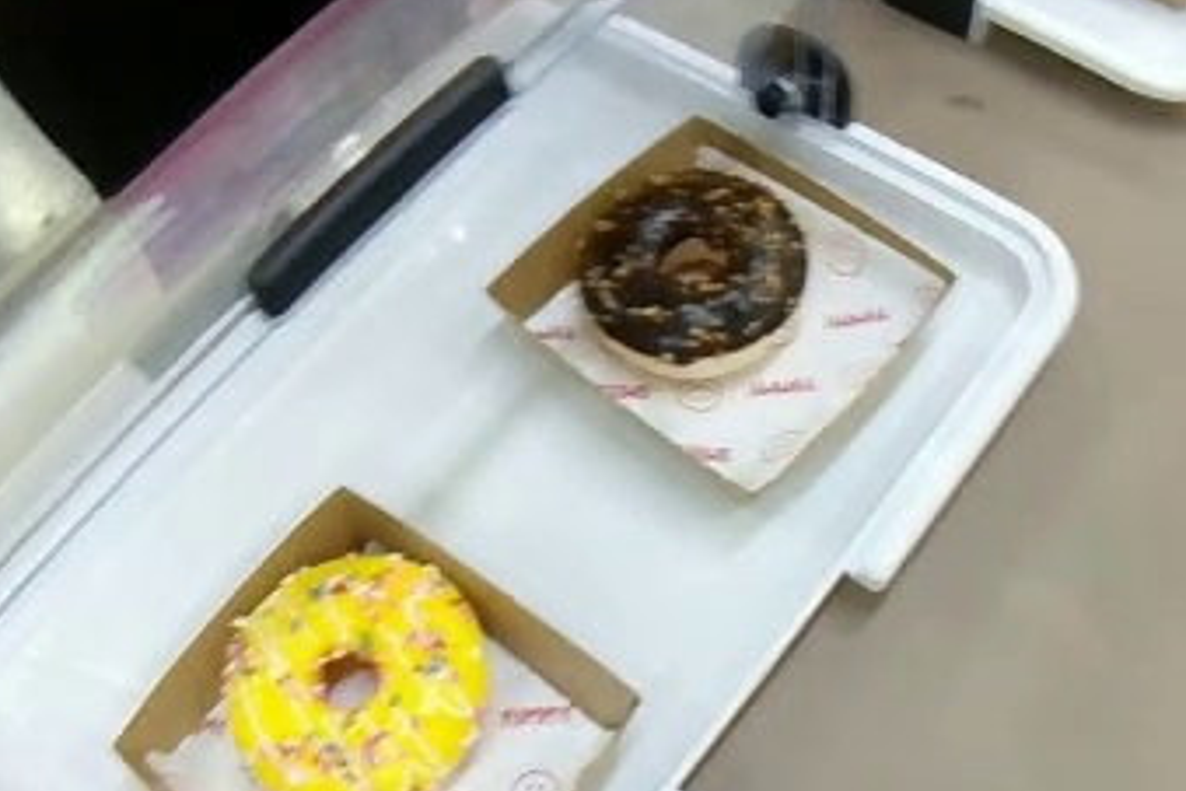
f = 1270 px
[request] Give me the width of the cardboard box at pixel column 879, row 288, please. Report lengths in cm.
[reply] Roughly 14.2 cm
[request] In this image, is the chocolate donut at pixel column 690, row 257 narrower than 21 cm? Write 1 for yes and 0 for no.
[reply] 1
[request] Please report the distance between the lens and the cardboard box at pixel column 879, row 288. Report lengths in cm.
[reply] Roughly 51.2 cm
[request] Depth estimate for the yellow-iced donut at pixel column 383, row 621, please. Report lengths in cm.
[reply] Roughly 43.0 cm
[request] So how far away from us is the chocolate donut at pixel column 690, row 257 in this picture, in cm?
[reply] Roughly 50.2 cm
